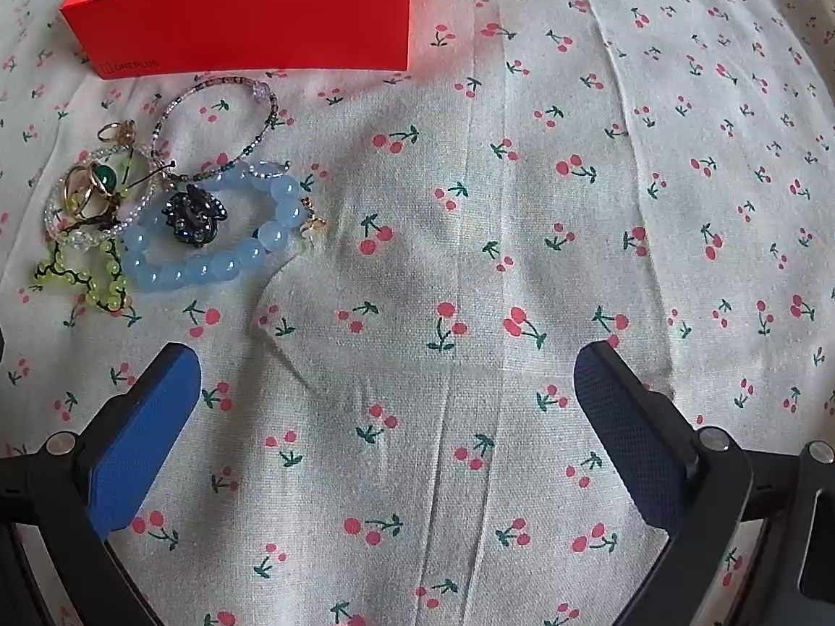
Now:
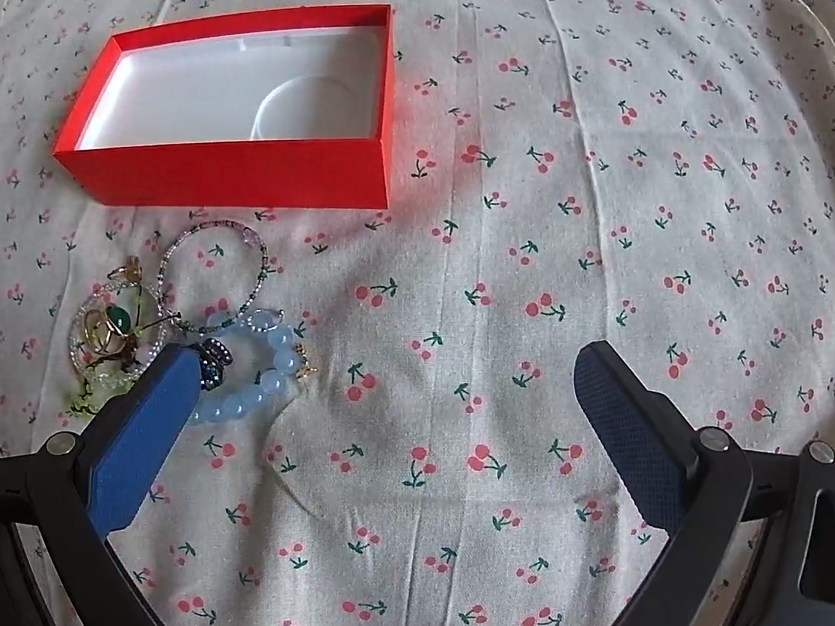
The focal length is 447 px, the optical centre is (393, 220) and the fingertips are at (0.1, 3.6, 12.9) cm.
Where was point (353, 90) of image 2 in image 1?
out of view
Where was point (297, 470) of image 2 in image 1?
[296, 332]
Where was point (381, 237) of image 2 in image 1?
[401, 90]
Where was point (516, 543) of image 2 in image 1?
[564, 430]
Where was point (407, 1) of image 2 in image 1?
out of view
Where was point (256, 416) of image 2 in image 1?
[249, 278]
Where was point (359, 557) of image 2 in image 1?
[369, 449]
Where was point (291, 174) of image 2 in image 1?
[309, 19]
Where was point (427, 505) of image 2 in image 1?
[458, 375]
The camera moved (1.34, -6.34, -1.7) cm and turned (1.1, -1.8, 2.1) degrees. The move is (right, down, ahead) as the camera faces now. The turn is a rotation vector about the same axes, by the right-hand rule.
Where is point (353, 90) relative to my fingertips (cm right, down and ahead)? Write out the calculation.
Match in image 1: out of view, so can't triangulate
Depth by eye ≈ 21.7 cm
Right of the camera ≈ -2.0 cm
Down from the camera ≈ -6.5 cm
From the fingertips = (right, down, depth) - fingertips = (-2.0, -6.5, 21.7) - (0.1, 3.6, 12.9) = (-2.1, -10.1, 8.8) cm
Between the fingers? no
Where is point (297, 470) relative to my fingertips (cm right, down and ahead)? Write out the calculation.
Match in image 1: (296, 332)
Lens distortion: too large to triangulate
Depth by eye ≈ 16.6 cm
Right of the camera ≈ -4.1 cm
Down from the camera ≈ 10.6 cm
From the fingertips = (right, down, depth) - fingertips = (-4.1, 10.6, 16.6) - (0.1, 3.6, 12.9) = (-4.2, 7.0, 3.7) cm
Between the fingers? no
